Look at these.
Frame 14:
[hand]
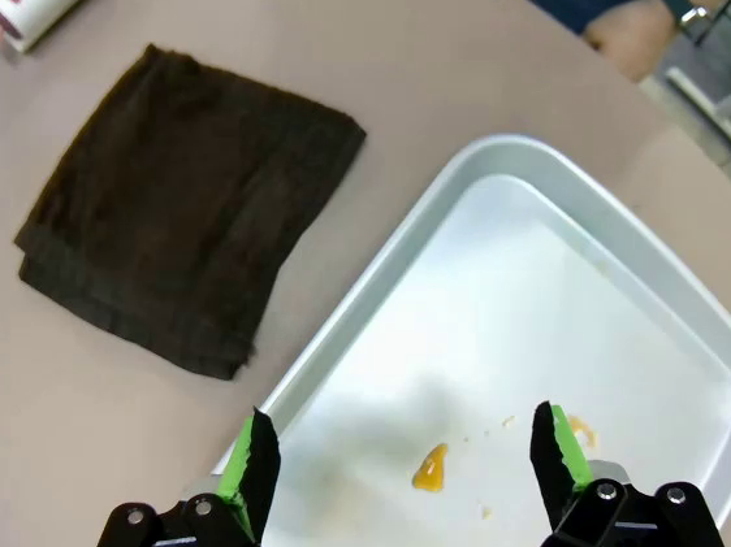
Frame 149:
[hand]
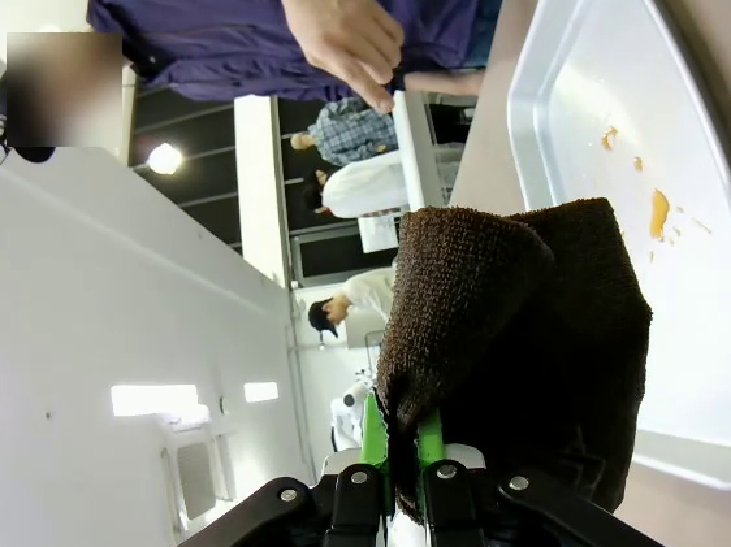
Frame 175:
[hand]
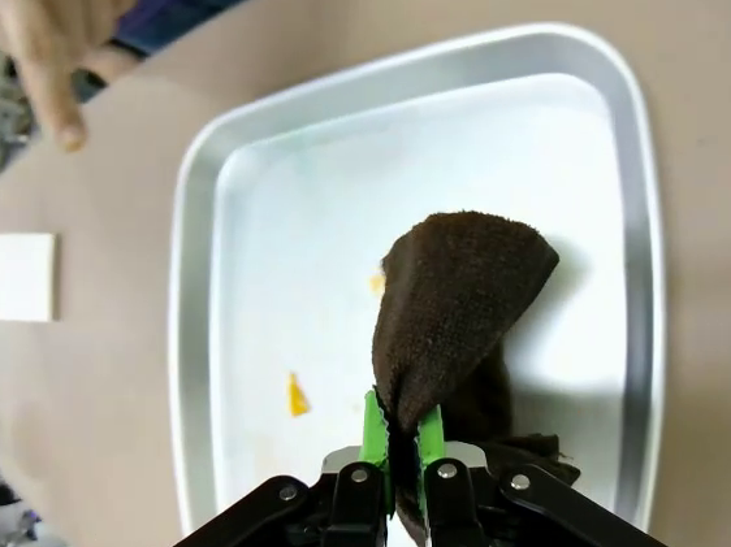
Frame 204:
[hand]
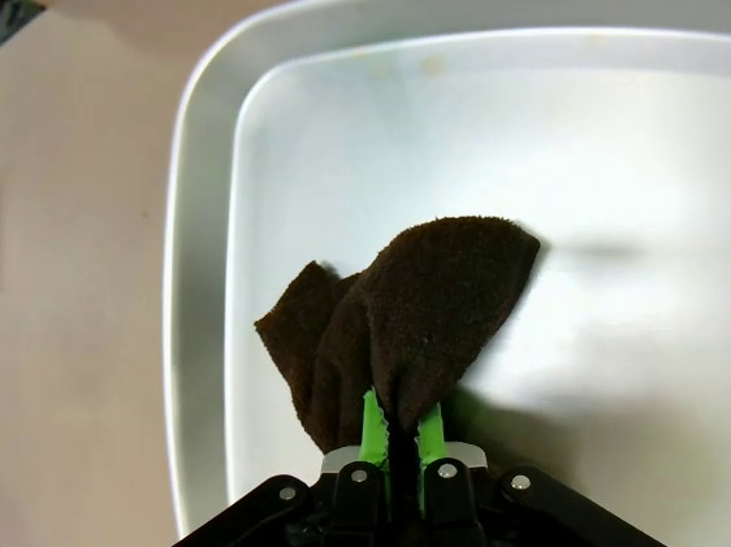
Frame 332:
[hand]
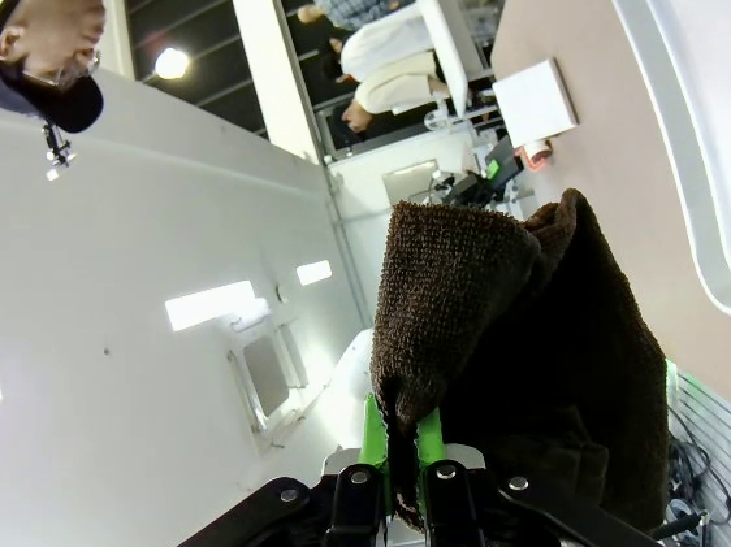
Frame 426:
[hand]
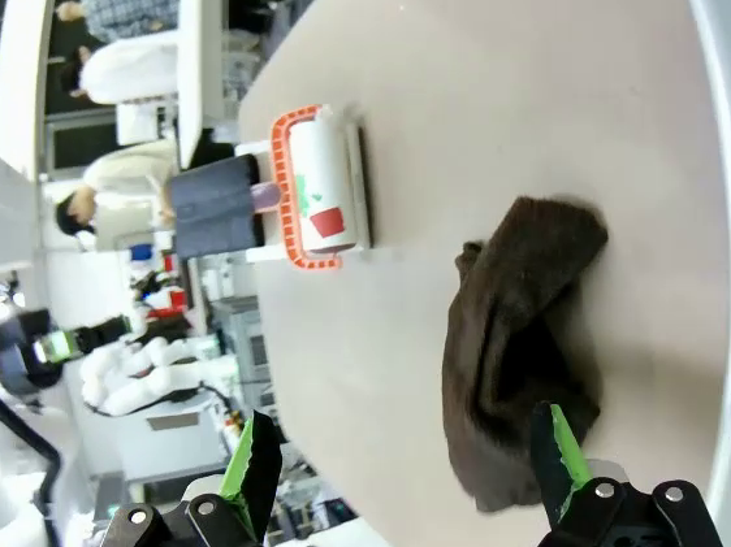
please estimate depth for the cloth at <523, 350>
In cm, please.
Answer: 20.8 cm
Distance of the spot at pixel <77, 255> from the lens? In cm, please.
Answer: 505.8 cm
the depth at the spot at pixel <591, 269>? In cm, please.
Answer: 20.0 cm
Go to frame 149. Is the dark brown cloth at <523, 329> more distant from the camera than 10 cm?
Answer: yes
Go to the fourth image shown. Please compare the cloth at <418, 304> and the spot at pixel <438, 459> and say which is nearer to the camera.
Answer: the spot at pixel <438, 459>
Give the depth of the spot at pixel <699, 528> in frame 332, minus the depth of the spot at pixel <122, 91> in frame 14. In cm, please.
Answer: 42.5 cm
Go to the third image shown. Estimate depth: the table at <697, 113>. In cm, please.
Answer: 17.5 cm
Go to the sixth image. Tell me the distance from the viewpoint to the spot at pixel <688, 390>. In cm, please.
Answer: 15.7 cm
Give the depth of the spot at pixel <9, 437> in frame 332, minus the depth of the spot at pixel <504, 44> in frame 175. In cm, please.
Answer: 103.8 cm
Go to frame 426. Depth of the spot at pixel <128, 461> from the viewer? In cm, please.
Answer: 504.5 cm
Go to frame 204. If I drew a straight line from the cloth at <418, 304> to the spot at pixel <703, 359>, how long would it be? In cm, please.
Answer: 10.4 cm
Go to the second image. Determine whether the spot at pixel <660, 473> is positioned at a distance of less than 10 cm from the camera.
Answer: no
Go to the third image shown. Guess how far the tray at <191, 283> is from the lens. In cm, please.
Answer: 32.0 cm
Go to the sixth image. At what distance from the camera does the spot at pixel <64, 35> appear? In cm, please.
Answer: 521.5 cm
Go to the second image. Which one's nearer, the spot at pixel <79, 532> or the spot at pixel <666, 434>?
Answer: the spot at pixel <666, 434>
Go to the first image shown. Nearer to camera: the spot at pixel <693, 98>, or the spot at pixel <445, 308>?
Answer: the spot at pixel <445, 308>
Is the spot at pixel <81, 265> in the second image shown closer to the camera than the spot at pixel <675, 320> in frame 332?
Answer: no
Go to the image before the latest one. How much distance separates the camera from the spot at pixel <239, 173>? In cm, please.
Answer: 394.1 cm
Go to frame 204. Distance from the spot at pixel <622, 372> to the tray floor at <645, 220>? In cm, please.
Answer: 5.4 cm
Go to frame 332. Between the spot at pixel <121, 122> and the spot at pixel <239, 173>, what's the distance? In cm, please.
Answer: 152.4 cm
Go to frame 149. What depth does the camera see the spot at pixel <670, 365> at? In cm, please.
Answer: 27.1 cm
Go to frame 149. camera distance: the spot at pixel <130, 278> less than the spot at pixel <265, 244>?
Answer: yes
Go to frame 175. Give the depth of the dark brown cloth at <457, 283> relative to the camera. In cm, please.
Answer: 13.5 cm
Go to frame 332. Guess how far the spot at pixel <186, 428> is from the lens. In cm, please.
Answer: 228.5 cm
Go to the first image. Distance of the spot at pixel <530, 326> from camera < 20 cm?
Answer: no
